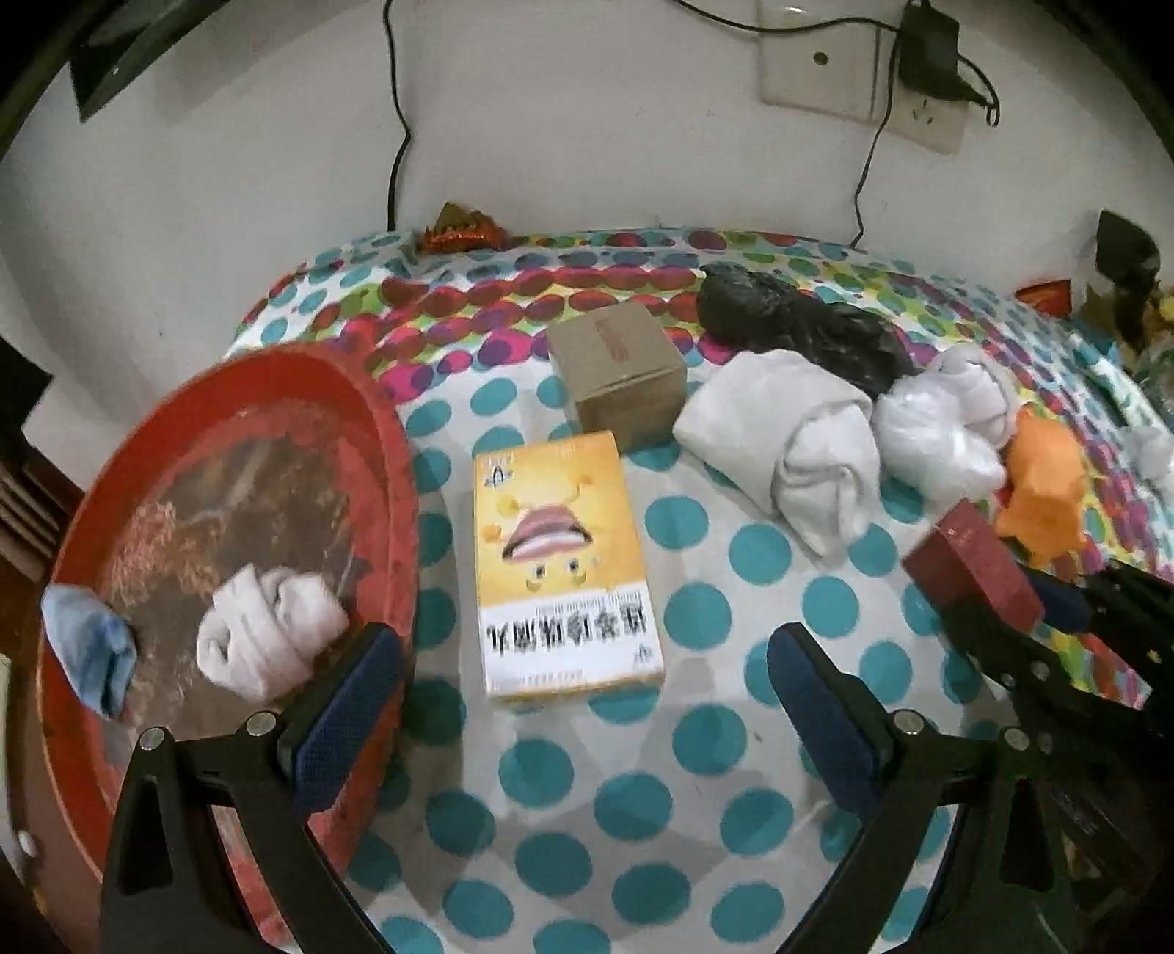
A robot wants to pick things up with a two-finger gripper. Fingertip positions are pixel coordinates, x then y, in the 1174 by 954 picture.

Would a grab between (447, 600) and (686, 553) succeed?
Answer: No

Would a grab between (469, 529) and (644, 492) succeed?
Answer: Yes

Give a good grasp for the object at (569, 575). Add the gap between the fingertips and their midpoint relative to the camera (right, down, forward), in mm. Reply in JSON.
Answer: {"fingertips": [[467, 493], [680, 581]], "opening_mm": 90, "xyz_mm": [-7, 13, 164]}

